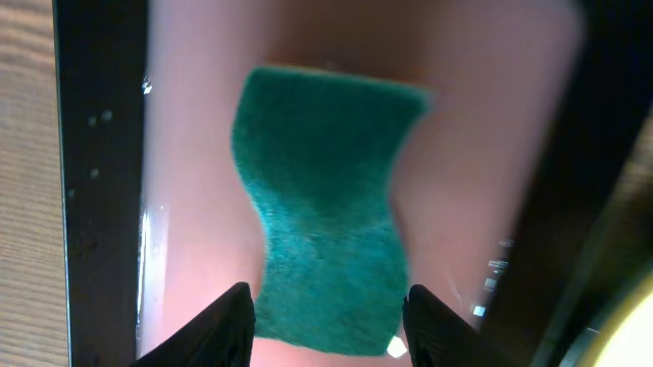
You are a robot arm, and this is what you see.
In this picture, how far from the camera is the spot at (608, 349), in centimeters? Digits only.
15.9
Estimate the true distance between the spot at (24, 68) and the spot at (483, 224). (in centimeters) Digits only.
22.4
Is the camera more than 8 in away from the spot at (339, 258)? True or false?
false
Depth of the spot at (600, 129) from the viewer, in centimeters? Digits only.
11.5
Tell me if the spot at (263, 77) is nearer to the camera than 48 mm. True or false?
false
